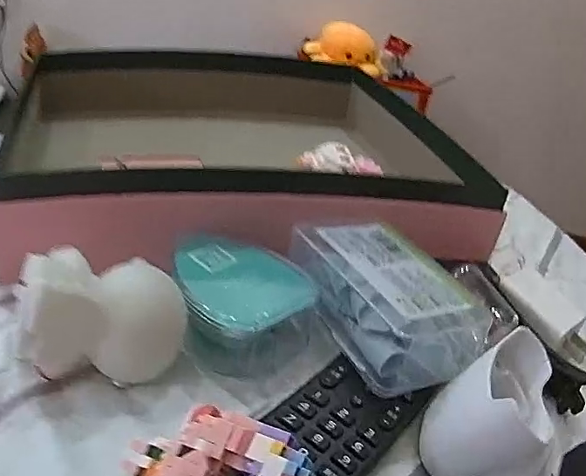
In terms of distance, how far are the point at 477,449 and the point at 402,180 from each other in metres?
0.14

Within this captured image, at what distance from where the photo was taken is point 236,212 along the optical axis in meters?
0.26

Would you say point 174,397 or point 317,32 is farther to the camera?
point 317,32

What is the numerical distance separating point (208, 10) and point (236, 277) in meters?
1.32

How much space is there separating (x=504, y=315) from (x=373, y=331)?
0.336 feet

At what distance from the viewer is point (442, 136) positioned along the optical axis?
1.199ft

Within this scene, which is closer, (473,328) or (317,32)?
(473,328)

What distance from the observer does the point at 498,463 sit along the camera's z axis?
17.7 centimetres

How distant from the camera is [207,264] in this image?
9.25 inches

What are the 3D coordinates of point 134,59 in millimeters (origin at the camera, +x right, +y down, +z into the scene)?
(-122, -154, 424)

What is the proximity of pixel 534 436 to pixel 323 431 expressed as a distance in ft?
0.26

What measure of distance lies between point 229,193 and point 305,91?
262 millimetres

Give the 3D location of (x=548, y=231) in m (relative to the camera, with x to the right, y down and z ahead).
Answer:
(0.217, -0.016, 0.416)

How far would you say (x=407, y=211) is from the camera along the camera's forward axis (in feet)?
0.94

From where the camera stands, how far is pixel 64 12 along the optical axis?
49.58 inches

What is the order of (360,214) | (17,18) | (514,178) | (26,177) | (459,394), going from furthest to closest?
(514,178) → (17,18) → (360,214) → (26,177) → (459,394)

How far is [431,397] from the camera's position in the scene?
0.23m

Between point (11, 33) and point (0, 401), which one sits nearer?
point (0, 401)

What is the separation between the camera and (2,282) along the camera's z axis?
0.23 meters

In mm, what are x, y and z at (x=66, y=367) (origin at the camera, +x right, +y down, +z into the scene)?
(-85, 48, 185)

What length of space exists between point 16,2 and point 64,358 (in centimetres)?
137.0

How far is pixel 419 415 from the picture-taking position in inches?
8.74

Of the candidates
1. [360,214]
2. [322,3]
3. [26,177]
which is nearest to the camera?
[26,177]
